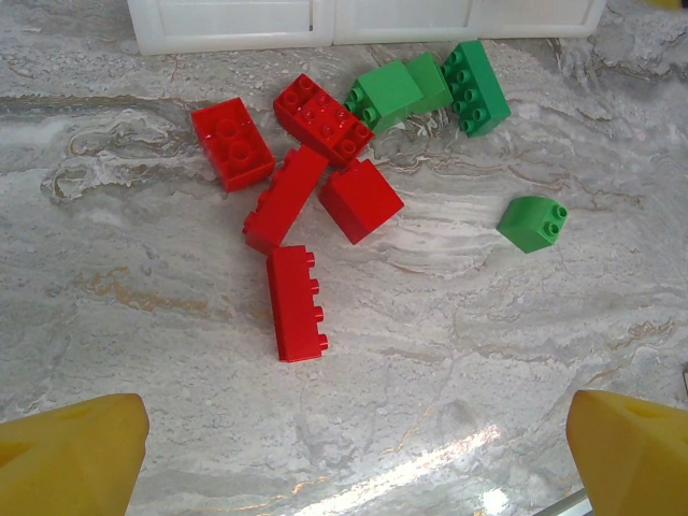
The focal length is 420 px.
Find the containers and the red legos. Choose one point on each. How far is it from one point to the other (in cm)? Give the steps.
Containers: at (324, 26), depth ≈ 27.3 cm
Red legos: at (360, 203), depth ≈ 25.7 cm
Offset across the image ≈ 12.0 cm
Depth offset = 27.3 - 25.7 = 1.6 cm
Distance = sqrt(offset across the image^2 + depth offset^2) = sqrt(12.0^2 + 1.6^2) = 12.1 cm
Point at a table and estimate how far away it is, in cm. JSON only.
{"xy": [130, 324], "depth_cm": 23.4}
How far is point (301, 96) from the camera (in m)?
0.277
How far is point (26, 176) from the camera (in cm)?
23.5
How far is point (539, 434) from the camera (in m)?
0.293
